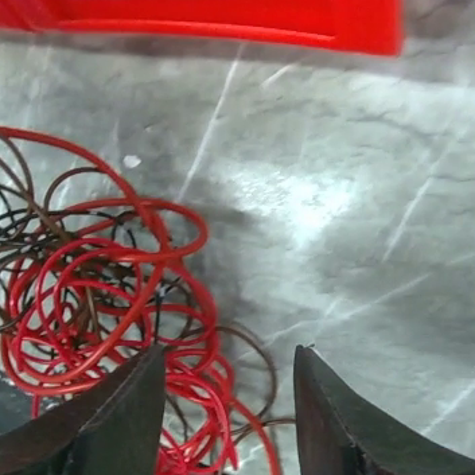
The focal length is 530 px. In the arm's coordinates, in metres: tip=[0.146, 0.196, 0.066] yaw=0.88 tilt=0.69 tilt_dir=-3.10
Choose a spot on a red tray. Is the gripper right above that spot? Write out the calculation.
Red tray: pixel (346, 10)
Going straight down, the gripper lands at: (308, 290)
Error right in the picture: about 0.021 m
Error up in the picture: about 0.087 m
Picture right, in the arm's axes = (cos(yaw), sin(yaw)) = (cos(0.88), sin(0.88)) = (0.637, 0.771)
Picture up, in the arm's axes = (-sin(yaw), cos(yaw)) = (-0.771, 0.637)
Move = error right * picture right + error up * picture up = 0.021 * (0.637, 0.771) + 0.087 * (-0.771, 0.637) = (-0.054, 0.072) m
Target = tip + move = (0.146, 0.196) + (-0.054, 0.072) = (0.092, 0.268) m
Length of the move = sqrt((-0.054)^2 + 0.072^2) = 0.090 m
Lined up (within 0.02 m)? 0.090 >= 0.02, so no
